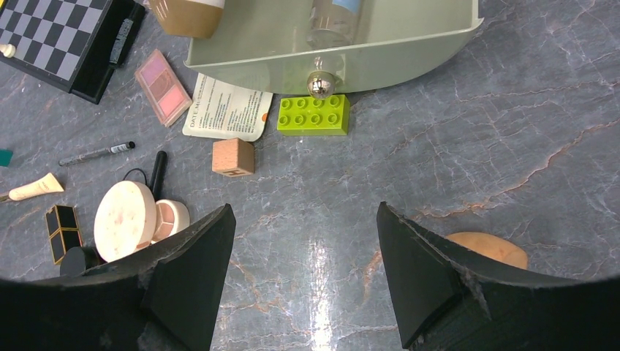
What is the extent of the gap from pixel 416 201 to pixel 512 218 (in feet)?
0.22

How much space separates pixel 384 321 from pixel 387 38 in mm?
230

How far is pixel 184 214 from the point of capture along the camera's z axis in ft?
1.10

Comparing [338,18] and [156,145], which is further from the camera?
[156,145]

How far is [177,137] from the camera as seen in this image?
1.224 feet

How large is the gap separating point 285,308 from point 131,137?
11.68 inches

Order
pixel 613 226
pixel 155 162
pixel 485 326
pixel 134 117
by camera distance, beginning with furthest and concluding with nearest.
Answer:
pixel 134 117 → pixel 155 162 → pixel 613 226 → pixel 485 326

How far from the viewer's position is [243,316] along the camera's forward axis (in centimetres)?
29.2

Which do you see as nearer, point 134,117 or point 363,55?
point 363,55

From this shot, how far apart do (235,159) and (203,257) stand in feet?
0.65

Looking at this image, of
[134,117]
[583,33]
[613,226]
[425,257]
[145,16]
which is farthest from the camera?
[145,16]

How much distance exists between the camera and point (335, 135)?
29.3cm

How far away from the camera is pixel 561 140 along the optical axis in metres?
0.22

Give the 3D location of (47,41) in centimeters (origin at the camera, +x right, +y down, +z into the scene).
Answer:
(-38.6, -20.0, 46.4)

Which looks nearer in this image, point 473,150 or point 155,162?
point 473,150

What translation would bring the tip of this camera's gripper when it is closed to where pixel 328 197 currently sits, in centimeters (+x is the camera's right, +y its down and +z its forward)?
(2.0, 0.2, 13.4)

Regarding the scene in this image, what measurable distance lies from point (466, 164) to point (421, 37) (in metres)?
0.11

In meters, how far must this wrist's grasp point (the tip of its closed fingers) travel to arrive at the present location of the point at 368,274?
0.13

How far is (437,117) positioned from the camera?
0.26 m

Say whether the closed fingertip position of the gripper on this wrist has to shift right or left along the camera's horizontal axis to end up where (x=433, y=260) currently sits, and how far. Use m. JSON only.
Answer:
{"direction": "right", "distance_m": 0.035}

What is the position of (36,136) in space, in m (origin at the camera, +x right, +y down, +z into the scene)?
(-0.431, -0.064, 0.496)

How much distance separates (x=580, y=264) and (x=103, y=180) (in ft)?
1.62

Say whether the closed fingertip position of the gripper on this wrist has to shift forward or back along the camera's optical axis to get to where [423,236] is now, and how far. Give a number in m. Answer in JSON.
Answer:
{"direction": "back", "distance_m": 0.048}

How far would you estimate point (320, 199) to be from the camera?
0.29m

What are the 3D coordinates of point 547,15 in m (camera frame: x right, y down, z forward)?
(0.187, -0.125, 0.244)

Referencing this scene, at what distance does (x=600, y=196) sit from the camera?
20.9cm

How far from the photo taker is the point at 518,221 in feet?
0.73
